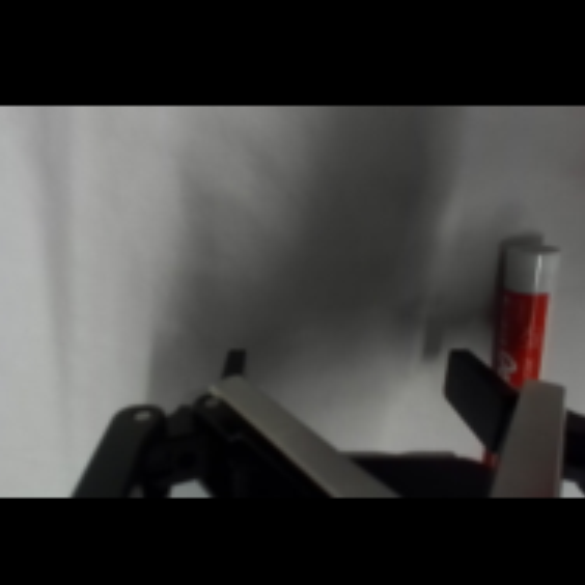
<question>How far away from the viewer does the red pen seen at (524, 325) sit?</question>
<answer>16.3 cm</answer>
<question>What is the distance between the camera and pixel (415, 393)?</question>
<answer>18.4 cm</answer>
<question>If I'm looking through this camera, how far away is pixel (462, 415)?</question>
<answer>14.0 cm</answer>
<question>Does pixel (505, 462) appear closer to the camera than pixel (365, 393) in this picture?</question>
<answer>yes</answer>
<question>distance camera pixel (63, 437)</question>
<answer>18.0 cm</answer>
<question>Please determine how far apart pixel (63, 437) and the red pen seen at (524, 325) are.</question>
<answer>22.0 cm</answer>
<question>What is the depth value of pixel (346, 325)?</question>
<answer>17.3 cm</answer>
